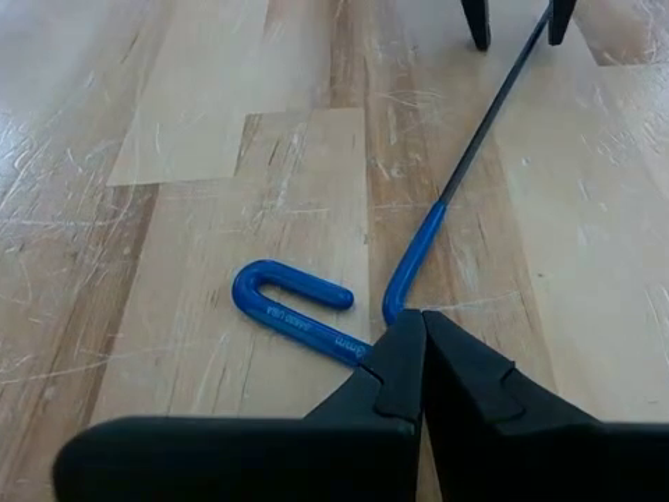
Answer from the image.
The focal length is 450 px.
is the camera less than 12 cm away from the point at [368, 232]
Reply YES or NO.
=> NO.
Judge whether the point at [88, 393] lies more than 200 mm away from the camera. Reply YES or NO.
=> NO.
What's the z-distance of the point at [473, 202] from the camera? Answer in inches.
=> The point at [473, 202] sits 6 in from the camera.
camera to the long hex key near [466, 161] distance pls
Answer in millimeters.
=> From the viewpoint of this photo, the long hex key near [466, 161] is 170 mm away.
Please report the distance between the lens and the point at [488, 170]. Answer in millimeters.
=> The point at [488, 170] lies at roughly 169 mm from the camera.
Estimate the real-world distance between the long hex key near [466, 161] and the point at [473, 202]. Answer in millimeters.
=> A string stretched from the long hex key near [466, 161] to the point at [473, 202] would measure 19 mm.
